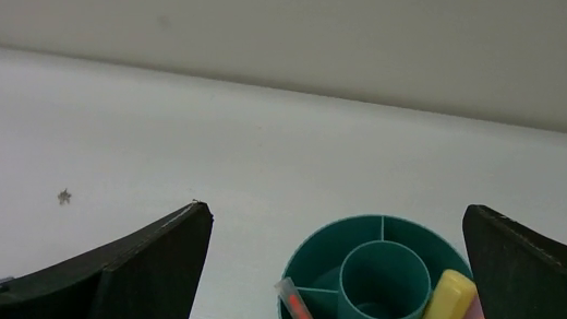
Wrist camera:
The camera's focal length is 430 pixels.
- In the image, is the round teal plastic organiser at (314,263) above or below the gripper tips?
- Below.
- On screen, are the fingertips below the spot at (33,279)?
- No.
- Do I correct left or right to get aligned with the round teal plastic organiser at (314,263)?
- Left.
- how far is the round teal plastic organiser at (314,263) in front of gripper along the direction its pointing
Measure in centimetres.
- 8.2cm.
